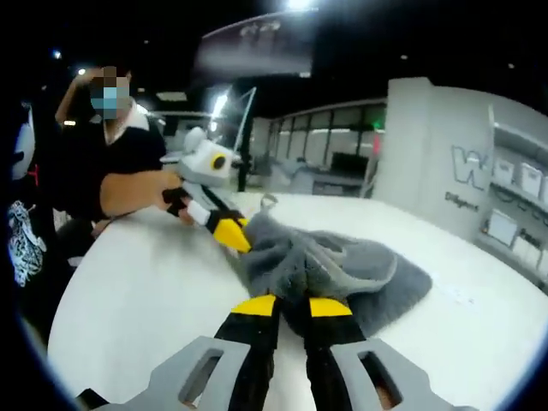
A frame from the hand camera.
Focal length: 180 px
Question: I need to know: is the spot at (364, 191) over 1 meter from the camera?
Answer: Yes.

